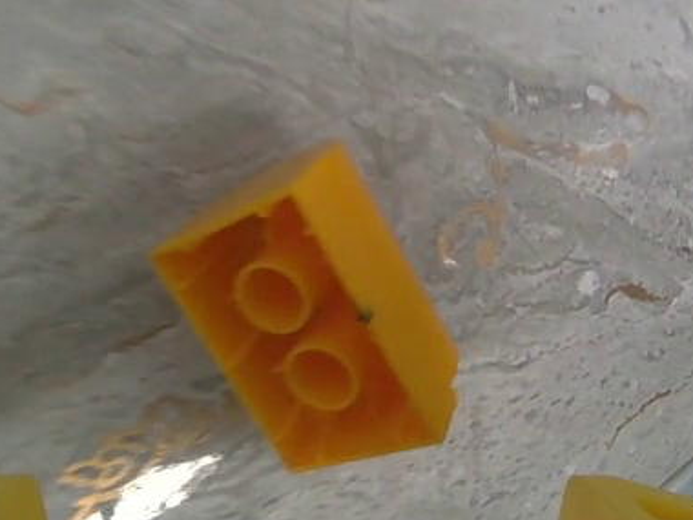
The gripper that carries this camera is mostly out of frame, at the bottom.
Operator: how far from the small glossy orange plastic brick near (292, 278) are the gripper tips right now
Options: 7 cm | 4 cm
Robot: 4 cm
